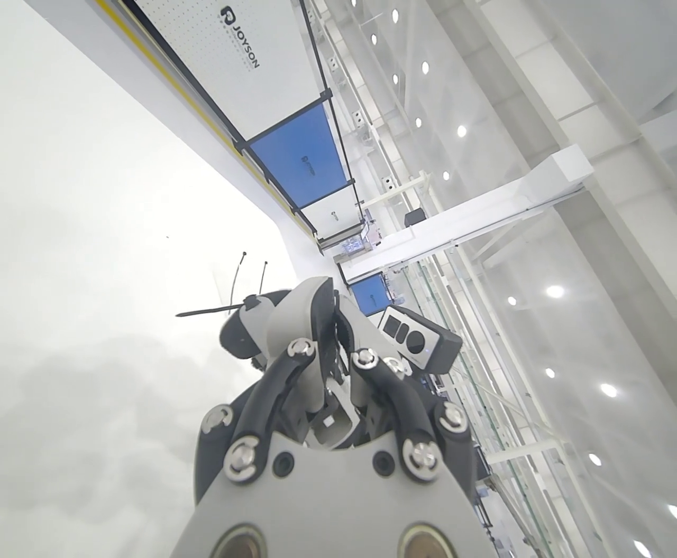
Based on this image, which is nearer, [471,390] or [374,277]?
[374,277]

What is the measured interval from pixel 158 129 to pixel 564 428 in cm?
605.4

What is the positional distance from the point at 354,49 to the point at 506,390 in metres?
7.886

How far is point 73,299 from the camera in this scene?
178 mm

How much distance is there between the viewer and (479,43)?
9.913 feet

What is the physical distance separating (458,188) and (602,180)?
2.267 meters

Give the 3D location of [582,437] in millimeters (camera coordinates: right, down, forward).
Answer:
(3933, 2250, 3636)

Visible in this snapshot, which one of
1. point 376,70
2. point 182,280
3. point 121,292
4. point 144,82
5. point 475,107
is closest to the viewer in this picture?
point 121,292

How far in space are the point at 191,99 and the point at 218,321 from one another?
1.958 meters

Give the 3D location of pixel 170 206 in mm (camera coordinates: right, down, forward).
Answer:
(-217, -117, 312)

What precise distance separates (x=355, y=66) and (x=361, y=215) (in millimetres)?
4263

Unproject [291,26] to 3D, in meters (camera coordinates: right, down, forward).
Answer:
(-0.255, -1.601, 1.388)

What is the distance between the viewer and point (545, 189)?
2.604 meters

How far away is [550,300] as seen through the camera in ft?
11.598

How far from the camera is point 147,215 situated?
272mm

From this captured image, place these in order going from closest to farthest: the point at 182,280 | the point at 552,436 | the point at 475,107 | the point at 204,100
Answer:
the point at 182,280 → the point at 204,100 → the point at 475,107 → the point at 552,436

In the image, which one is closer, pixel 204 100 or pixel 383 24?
pixel 204 100

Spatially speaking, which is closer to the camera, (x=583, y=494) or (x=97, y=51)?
(x=97, y=51)

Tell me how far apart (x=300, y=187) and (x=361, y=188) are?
2.908 m

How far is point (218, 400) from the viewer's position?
0.273 meters

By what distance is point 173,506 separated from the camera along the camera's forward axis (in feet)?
0.612

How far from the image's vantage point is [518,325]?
14.170 feet

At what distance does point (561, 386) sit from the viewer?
3.796 metres
